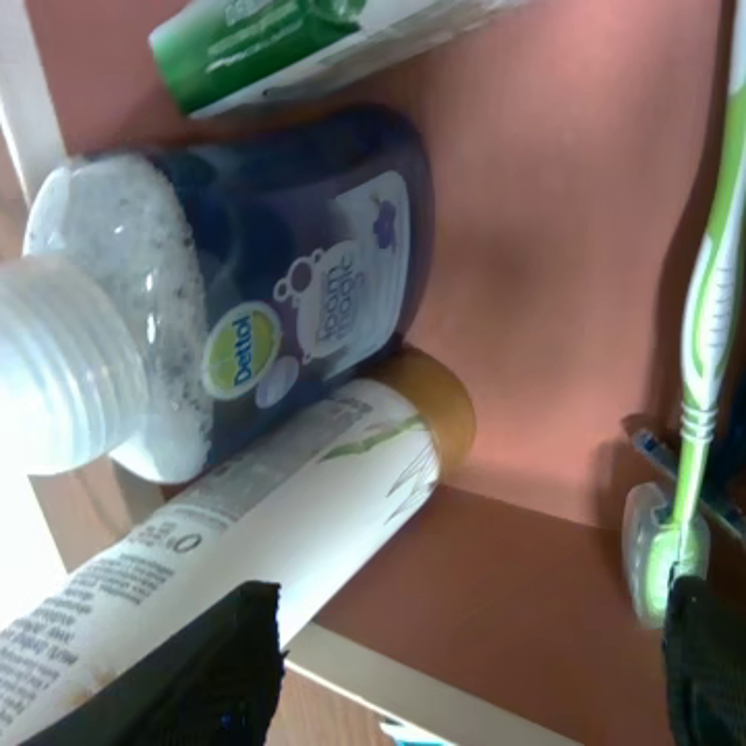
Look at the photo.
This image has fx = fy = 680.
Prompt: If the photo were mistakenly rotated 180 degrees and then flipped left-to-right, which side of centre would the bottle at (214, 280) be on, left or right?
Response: left

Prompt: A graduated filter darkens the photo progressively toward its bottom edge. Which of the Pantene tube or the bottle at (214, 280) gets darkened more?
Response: the Pantene tube

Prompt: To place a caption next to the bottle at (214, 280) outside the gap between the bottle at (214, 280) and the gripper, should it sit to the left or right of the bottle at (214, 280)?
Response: left

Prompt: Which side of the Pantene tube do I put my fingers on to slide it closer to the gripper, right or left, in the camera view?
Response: left

